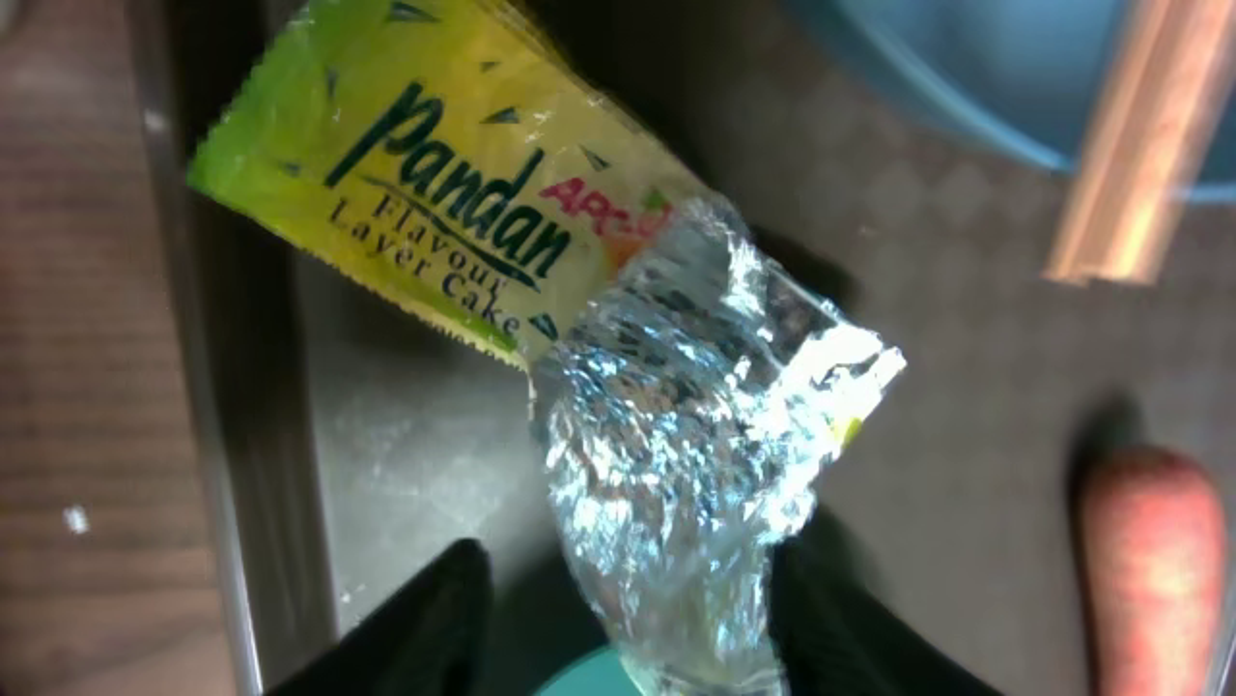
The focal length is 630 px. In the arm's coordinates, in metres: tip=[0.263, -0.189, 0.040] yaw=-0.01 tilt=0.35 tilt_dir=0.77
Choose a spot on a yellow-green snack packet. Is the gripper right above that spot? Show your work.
Yellow-green snack packet: pixel (414, 144)
Going straight down, the gripper lands at: (565, 459)
Offset right in the image ≈ -0.028 m
Offset up in the image ≈ 0.065 m
Image right, in the arm's axes = (cos(yaw), sin(yaw)) = (cos(-0.01), sin(-0.01)) = (1.000, -0.010)
Image up, in the arm's axes = (-sin(yaw), cos(yaw)) = (0.010, 1.000)
Move = offset right * image right + offset up * image up = -0.028 * (1.000, -0.010) + 0.065 * (0.010, 1.000) = (-0.027, 0.065) m
New position = tip + move = (0.263, -0.189) + (-0.027, 0.065) = (0.236, -0.124) m
Length of the move = sqrt((-0.027)^2 + 0.065^2) = 0.070 m
Lined up (within 0.02 m)? 0.070 >= 0.02, so no
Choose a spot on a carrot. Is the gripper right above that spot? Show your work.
Carrot: pixel (1151, 509)
Going straight down, the gripper lands at: (565, 459)
Offset right in the image ≈ 0.140 m
Offset up in the image ≈ -0.016 m
Image right, in the arm's axes = (cos(yaw), sin(yaw)) = (cos(-0.01), sin(-0.01)) = (1.000, -0.010)
Image up, in the arm's axes = (-sin(yaw), cos(yaw)) = (0.010, 1.000)
Move = offset right * image right + offset up * image up = 0.140 * (1.000, -0.010) + (-0.016) * (0.010, 1.000) = (0.140, -0.017) m
New position = tip + move = (0.263, -0.189) + (0.140, -0.017) = (0.403, -0.206) m
Length of the move = sqrt(0.140^2 + (-0.017)^2) = 0.141 m
Lined up (within 0.02 m)? 0.141 >= 0.02, so no
